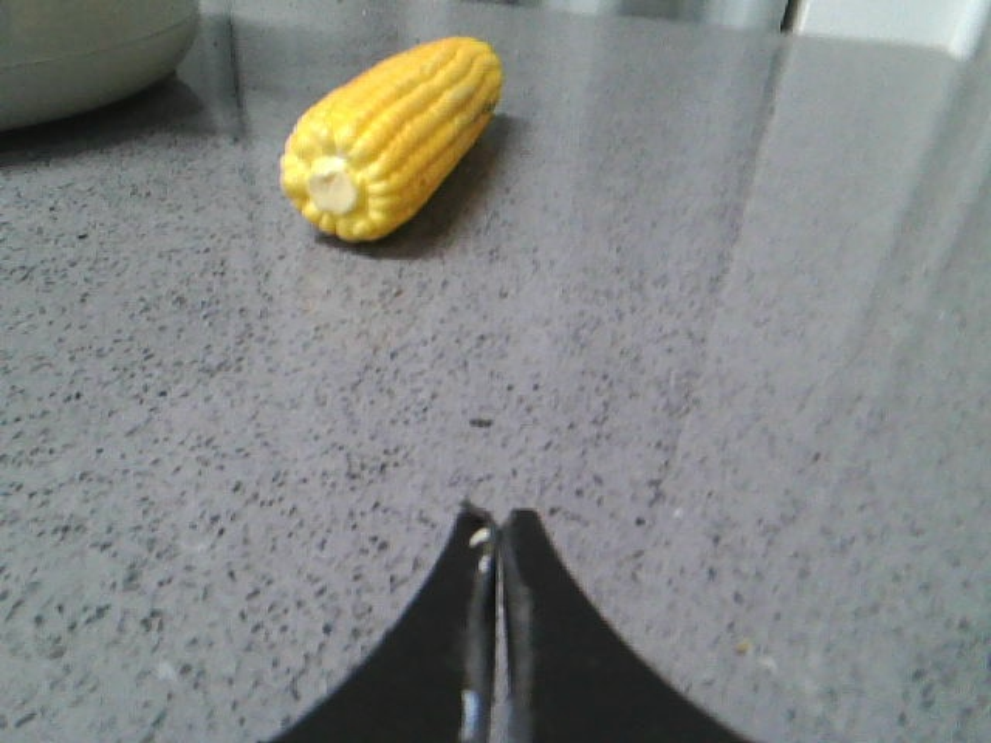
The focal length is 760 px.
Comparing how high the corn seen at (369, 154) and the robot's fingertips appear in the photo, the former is higher.
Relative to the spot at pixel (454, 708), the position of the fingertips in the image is higher.
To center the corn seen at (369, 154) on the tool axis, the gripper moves 42 millimeters left and 45 millimeters up.
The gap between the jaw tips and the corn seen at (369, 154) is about 170 millimeters.
